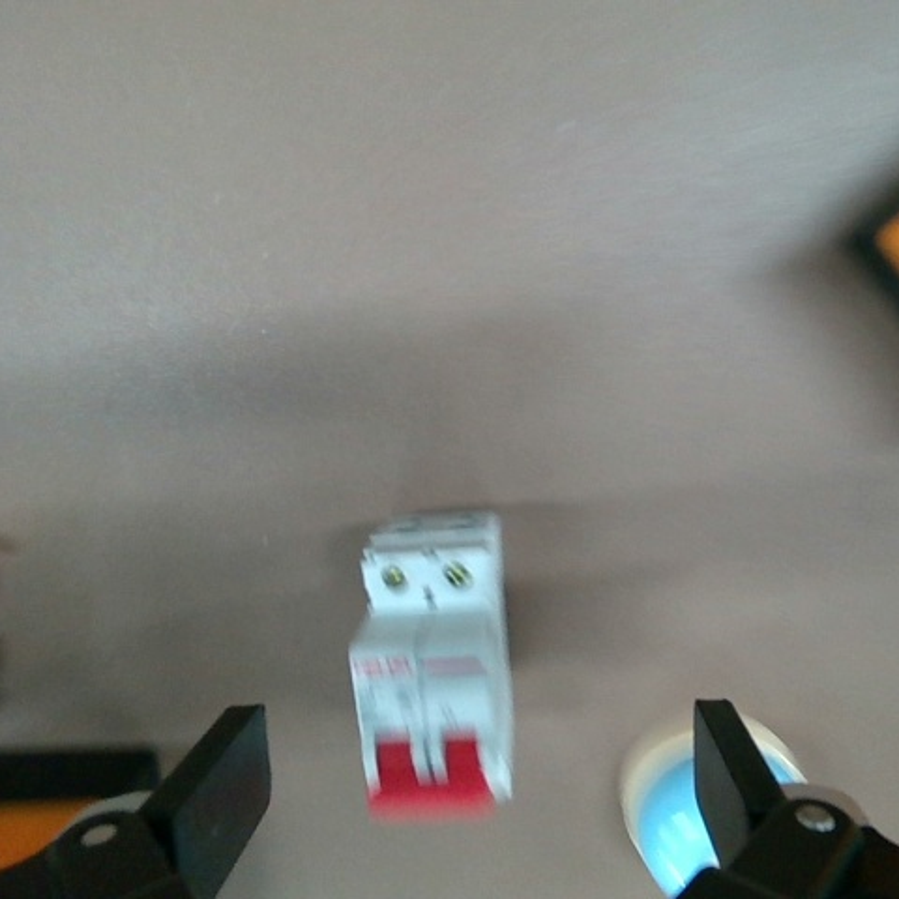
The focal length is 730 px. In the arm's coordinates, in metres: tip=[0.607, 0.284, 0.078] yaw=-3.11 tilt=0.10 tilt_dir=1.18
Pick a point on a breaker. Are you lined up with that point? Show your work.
Breaker: at (431, 677)
Where the gripper would land: (489, 665)
Gap right in the picture ≈ -0.015 m
Gap up in the picture ≈ -0.003 m
Picture right, in the arm's axes = (cos(yaw), sin(yaw)) = (cos(-3.11), sin(-3.11)) = (-1.000, -0.032)
Picture up, in the arm's axes = (-sin(yaw), cos(yaw)) = (0.032, -1.000)
Move = gap right * picture right + gap up * picture up = -0.015 * (-1.000, -0.032) + (-0.003) * (0.032, -1.000) = (0.015, 0.003) m
Goal = tip + move = (0.607, 0.284) + (0.015, 0.003) = (0.622, 0.287) m
Distance to move = sqrt(0.015^2 + 0.003^2) = 0.015 m
Lined up (within 0.02 m)? 0.015 < 0.02, so yes
